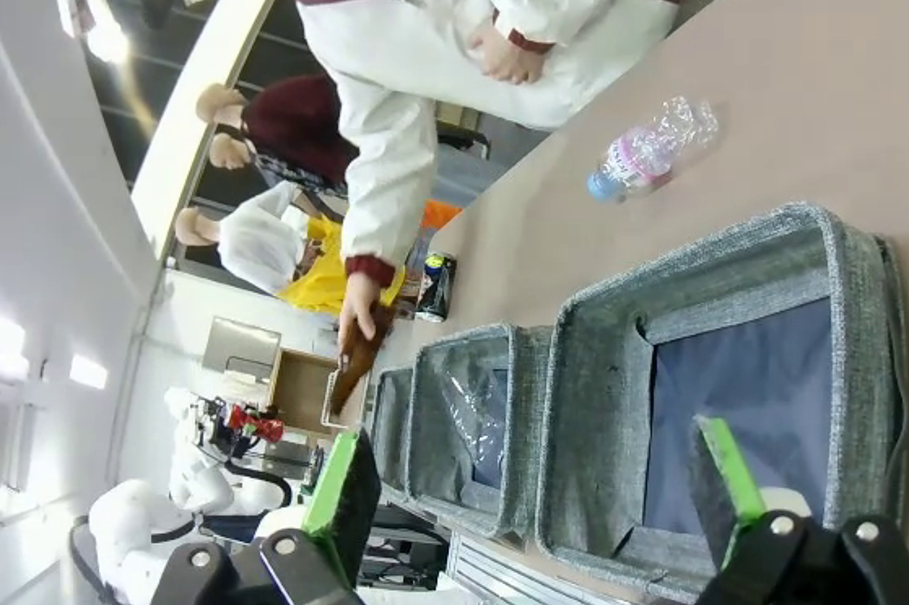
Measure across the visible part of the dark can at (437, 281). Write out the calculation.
True size ≈ 13.3 cm
Edge pixels: (430, 321), (442, 254)
Size in the image = √((442 − 430)² + (321 − 254)²) = 68 px
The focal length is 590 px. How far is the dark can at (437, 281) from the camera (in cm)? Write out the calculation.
Distance from the camera = focal length × true size / size in the image = 590 × 13.3 / 68 = 115.4 cm
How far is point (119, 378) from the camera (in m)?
4.421
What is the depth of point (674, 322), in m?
0.492
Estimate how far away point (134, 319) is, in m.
4.738
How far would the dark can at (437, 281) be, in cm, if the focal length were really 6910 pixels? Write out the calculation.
Distance from the camera = focal length × true size / size in the image = 6910 × 13.3 / 68 = 1351.5 cm
